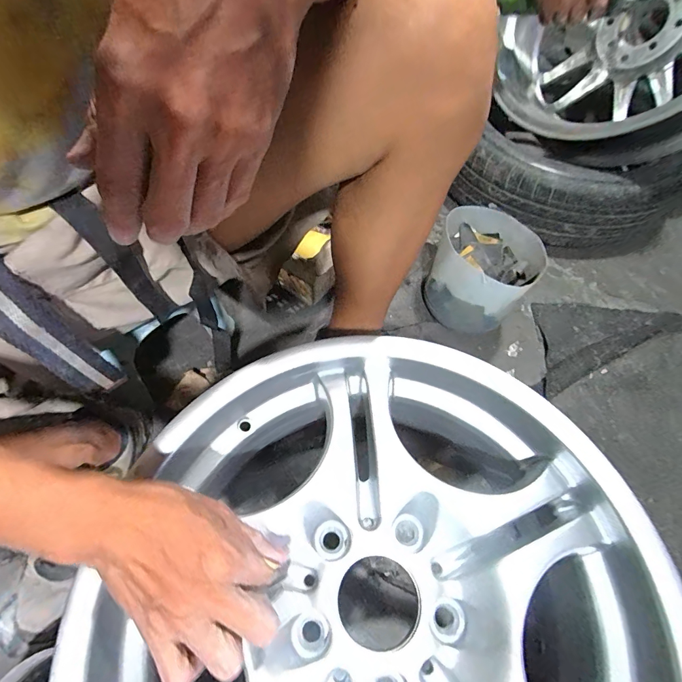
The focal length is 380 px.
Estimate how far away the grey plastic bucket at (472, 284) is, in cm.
64.8
